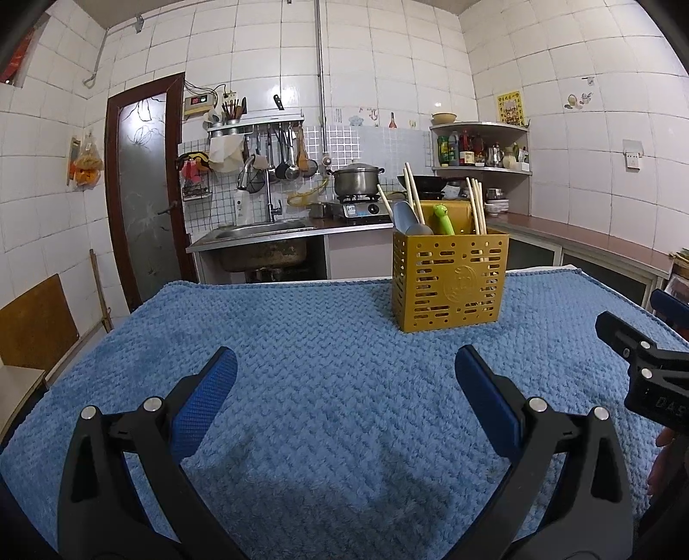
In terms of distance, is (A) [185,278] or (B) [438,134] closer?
(A) [185,278]

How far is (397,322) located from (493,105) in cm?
218.0

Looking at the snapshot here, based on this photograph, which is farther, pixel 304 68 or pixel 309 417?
pixel 304 68

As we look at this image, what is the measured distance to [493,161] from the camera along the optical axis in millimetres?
1486

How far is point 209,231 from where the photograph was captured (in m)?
1.536

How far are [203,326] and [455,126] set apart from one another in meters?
1.915

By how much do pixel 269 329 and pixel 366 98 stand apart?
176.1cm

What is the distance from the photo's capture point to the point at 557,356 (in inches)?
9.55

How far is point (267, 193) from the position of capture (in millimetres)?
1434

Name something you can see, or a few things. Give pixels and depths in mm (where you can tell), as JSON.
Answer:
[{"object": "stove", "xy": [364, 210], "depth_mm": 1235}, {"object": "blue towel-covered table", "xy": [327, 370], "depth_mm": 278}, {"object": "door", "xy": [146, 189], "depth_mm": 1347}, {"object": "sink", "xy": [258, 232]}, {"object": "wooden chair", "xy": [30, 331]}, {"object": "green-handled utensil", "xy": [443, 219], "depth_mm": 354}]

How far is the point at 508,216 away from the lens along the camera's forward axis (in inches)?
58.75

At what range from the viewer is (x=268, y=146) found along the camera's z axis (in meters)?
1.422

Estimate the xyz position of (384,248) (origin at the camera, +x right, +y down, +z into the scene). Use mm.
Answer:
(197, -130, 1299)

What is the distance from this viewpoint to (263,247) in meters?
1.165

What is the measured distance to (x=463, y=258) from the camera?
313mm

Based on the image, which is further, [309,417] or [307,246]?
[307,246]

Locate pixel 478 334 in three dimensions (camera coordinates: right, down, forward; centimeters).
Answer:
(18.1, 8.0, 32.1)

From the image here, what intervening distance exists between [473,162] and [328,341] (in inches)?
69.89
